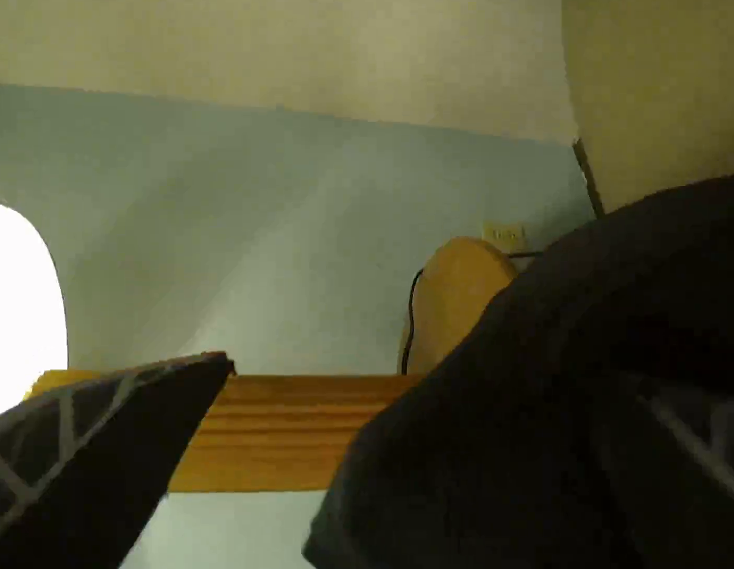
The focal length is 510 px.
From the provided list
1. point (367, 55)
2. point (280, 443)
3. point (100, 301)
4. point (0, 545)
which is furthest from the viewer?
point (367, 55)

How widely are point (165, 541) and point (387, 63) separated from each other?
1034mm

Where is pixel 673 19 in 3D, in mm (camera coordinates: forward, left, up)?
(227, -157, 133)

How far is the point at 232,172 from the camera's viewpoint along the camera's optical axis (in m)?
1.127

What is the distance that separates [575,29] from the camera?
1.023ft

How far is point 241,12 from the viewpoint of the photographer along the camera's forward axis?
3.231 ft

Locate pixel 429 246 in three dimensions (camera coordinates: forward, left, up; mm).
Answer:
(1143, -139, 82)

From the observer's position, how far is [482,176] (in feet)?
4.201

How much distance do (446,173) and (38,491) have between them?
49.40 inches

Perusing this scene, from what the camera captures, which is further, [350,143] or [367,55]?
[350,143]

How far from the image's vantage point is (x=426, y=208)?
1192 mm

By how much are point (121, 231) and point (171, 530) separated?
57.0cm

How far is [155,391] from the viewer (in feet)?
0.300

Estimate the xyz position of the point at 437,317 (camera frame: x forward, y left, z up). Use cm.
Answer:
(60.6, -8.2, -4.0)

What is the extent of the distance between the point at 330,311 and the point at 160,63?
68.9 cm

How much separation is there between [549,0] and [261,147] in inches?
28.41

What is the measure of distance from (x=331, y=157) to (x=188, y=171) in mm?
333

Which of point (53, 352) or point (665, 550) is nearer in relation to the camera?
point (665, 550)

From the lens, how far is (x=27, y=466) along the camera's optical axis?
0.231 feet

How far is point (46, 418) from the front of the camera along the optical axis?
0.078 metres

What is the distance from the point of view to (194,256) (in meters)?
1.017

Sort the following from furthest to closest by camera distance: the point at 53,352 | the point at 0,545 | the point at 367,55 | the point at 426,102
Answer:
the point at 426,102 → the point at 367,55 → the point at 53,352 → the point at 0,545

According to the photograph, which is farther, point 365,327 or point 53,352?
point 365,327
